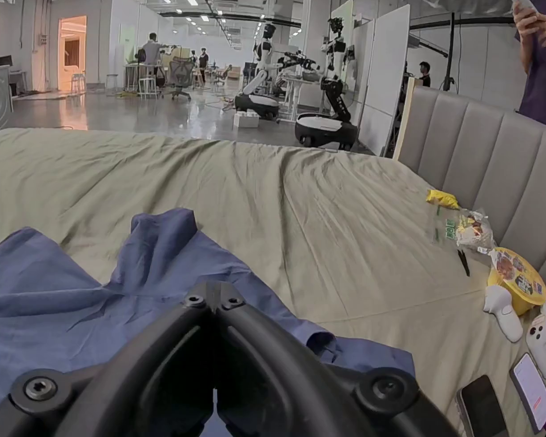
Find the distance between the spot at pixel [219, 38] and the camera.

553.3 cm

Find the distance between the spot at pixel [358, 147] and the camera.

307.6 cm

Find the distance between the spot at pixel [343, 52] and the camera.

220.4 cm

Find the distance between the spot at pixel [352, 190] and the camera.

70.6 cm

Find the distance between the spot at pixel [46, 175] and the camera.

45.4 cm

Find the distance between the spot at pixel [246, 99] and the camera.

358.4 cm

